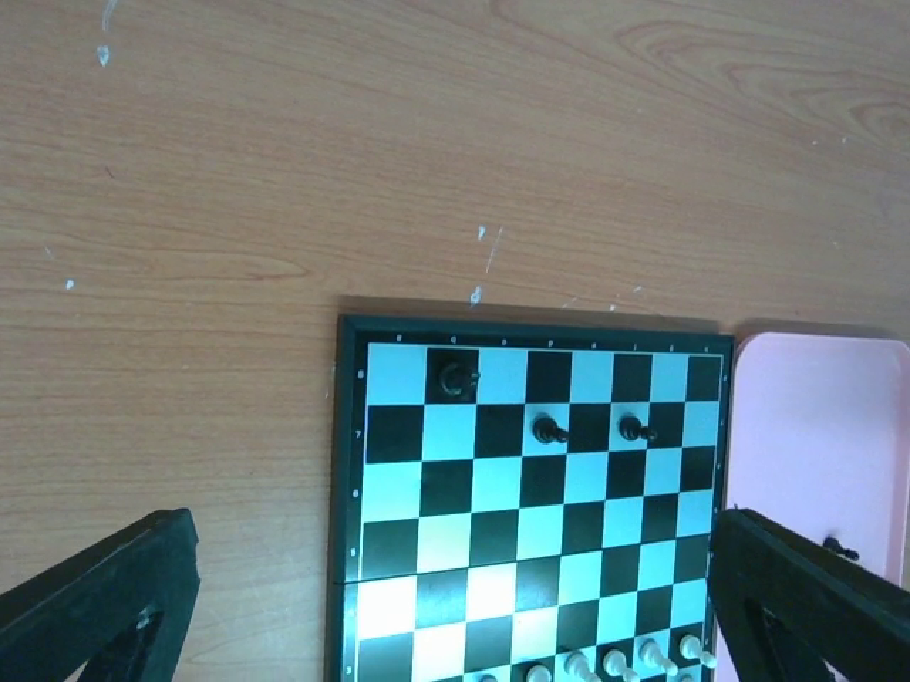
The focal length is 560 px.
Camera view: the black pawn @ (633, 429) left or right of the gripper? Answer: right
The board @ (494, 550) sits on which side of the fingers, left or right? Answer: right
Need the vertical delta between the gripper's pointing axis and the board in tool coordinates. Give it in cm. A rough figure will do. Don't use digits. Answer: eighteen centimetres down
